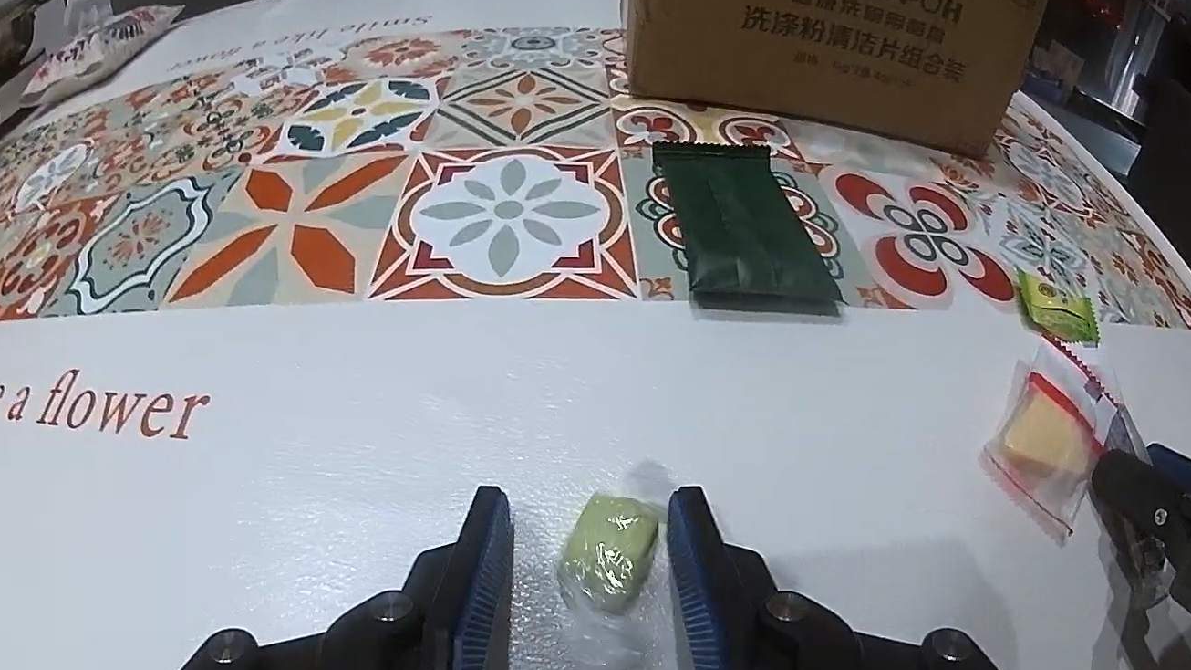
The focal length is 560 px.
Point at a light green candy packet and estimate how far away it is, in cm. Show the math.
Pixel: (612, 540)
Opposite edges: (566, 543), (650, 563)
Size in the image = √((650 - 566)² + (563 - 543)²) = 86 px
Actual size ≈ 2.0 cm
Depth = focal length × actual size / size in the image = 560 × 2.0 / 86 = 13.0 cm
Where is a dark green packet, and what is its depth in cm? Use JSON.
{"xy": [749, 252], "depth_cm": 18.1}
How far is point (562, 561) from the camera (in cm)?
12.3
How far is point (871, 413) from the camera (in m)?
0.152
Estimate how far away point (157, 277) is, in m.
0.180
